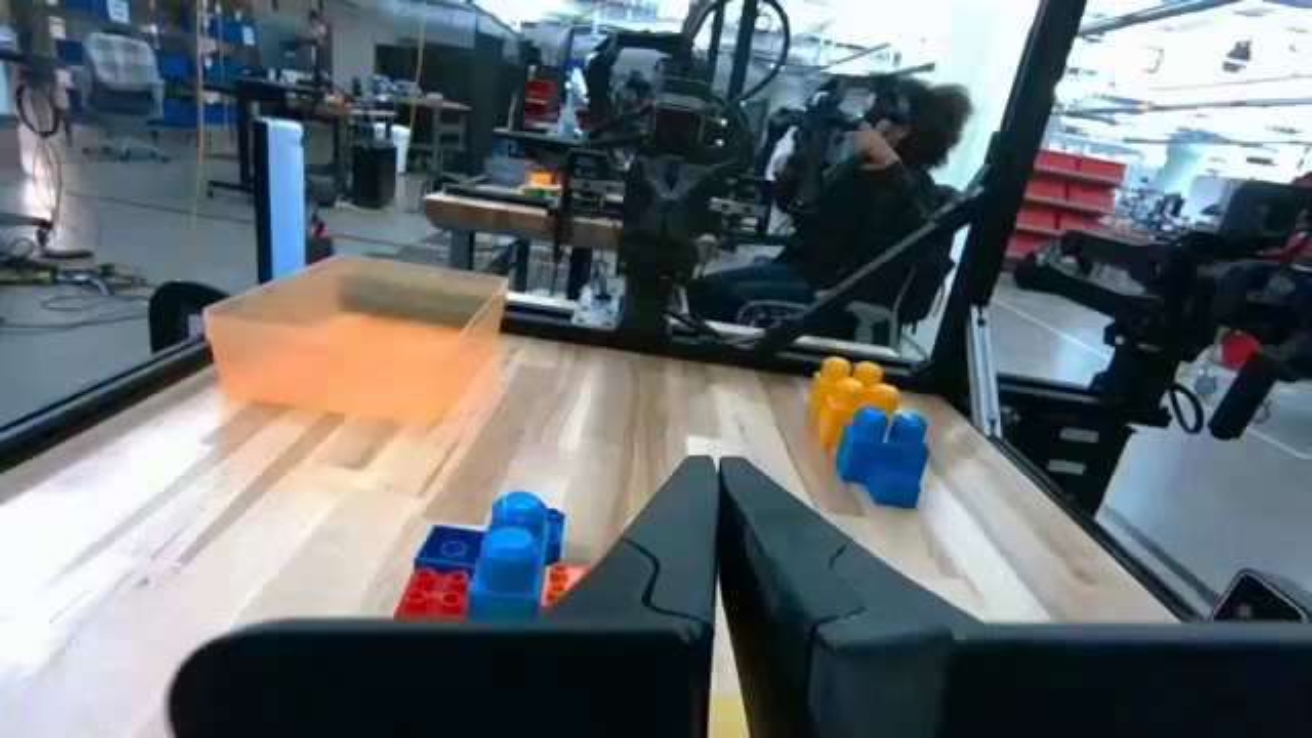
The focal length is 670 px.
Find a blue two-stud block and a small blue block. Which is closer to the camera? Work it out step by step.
Blue two-stud block: pixel (882, 460), depth ≈ 52.5 cm
Small blue block: pixel (507, 572), depth ≈ 29.9 cm
Depths: 29.9 < 52.5
Closer to the camera: small blue block
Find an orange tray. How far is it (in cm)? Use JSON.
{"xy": [398, 310], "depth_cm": 74.4}
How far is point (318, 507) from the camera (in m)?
0.401
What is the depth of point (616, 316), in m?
0.783
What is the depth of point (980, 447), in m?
0.647
